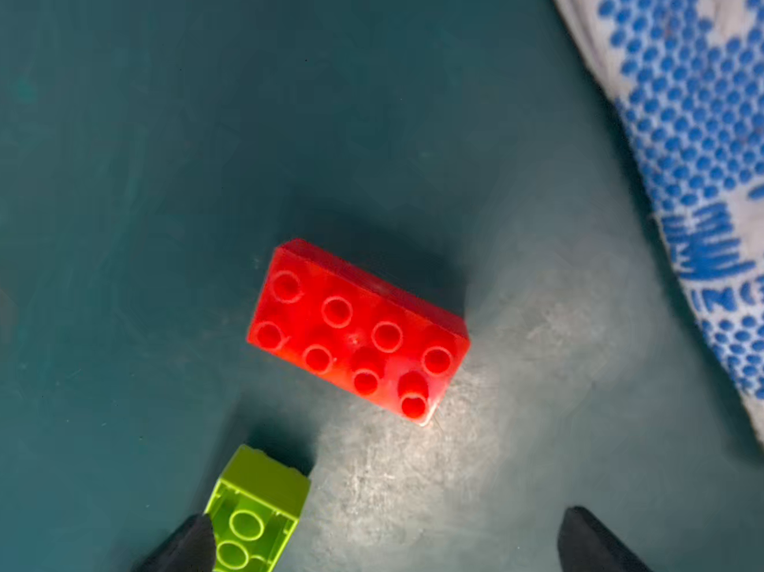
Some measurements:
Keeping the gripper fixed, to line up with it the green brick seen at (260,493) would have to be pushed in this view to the right.
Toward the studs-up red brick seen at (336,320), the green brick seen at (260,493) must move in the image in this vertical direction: up.
